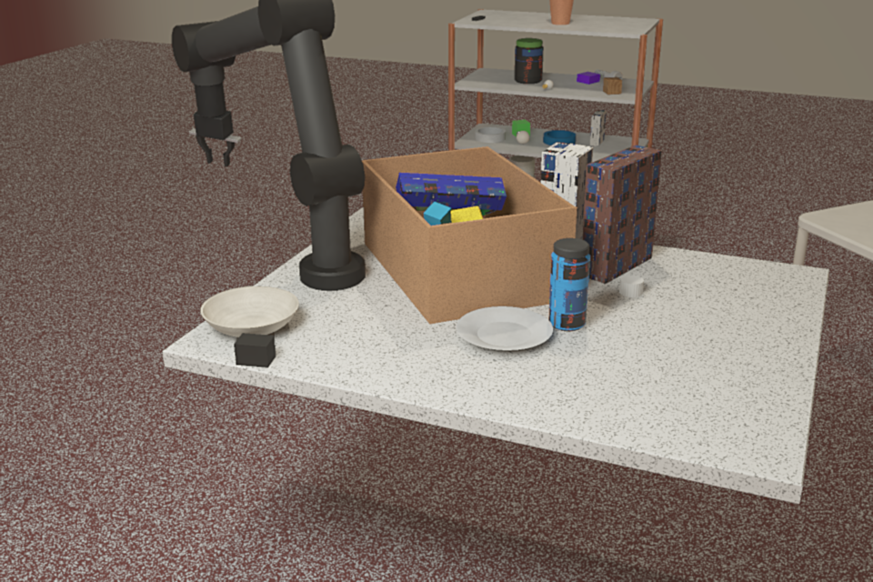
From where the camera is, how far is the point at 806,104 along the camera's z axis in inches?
220.96

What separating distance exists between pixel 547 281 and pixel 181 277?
2.074 m

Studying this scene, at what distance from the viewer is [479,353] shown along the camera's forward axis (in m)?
1.539

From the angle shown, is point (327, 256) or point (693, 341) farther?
point (327, 256)

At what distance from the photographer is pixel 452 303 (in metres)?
1.629

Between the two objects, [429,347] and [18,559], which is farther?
[18,559]

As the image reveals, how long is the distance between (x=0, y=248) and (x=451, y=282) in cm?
266.9

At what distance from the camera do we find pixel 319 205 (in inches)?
67.27

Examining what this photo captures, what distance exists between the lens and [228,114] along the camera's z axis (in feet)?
6.784

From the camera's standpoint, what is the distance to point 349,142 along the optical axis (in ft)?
16.286

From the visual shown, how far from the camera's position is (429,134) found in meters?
5.092

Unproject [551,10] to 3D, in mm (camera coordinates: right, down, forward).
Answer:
(324, -791, 2799)

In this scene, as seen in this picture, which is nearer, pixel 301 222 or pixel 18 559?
pixel 18 559

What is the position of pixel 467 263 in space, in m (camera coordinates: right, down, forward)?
(0.051, -0.045, 1.609)

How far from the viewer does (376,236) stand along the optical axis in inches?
73.19

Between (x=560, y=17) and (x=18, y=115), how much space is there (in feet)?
12.449

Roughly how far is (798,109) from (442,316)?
4.481 metres
